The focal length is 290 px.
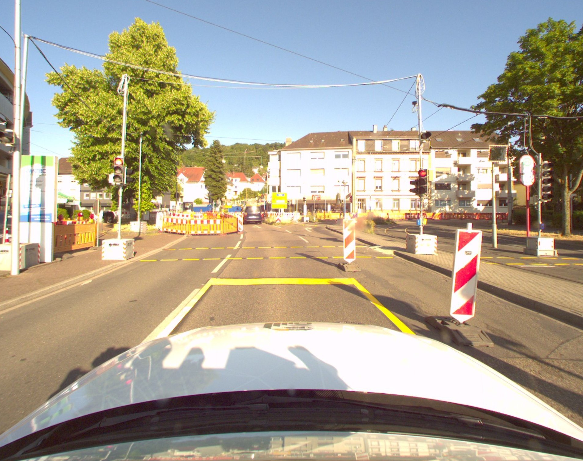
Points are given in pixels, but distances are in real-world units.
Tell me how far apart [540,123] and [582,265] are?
1090cm

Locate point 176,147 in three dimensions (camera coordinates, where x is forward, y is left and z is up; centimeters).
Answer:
(2021, 815, 576)

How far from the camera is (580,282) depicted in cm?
657

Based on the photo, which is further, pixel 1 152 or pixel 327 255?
pixel 1 152

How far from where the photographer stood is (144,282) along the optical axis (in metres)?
6.39

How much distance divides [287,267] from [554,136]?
17.2m

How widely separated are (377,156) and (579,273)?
45702mm

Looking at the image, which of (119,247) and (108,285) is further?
(119,247)

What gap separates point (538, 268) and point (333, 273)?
580cm

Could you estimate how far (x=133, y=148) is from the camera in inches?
703

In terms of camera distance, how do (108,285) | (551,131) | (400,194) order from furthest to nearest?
1. (400,194)
2. (551,131)
3. (108,285)

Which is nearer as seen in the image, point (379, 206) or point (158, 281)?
point (158, 281)

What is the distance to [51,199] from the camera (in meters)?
8.22

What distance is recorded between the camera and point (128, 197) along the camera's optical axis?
32037 mm

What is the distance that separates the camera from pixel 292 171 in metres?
52.6

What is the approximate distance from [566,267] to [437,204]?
46.3m

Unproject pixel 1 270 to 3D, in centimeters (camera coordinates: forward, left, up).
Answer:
(725, 725, -97)

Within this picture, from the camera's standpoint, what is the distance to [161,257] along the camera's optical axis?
9.98 m

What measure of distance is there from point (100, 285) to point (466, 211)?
167 ft

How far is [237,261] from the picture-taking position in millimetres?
8705

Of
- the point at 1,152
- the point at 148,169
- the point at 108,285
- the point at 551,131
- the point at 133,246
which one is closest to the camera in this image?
the point at 108,285

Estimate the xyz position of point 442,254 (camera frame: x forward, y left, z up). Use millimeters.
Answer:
(9819, -4896, -761)

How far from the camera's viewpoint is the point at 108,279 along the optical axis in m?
6.74
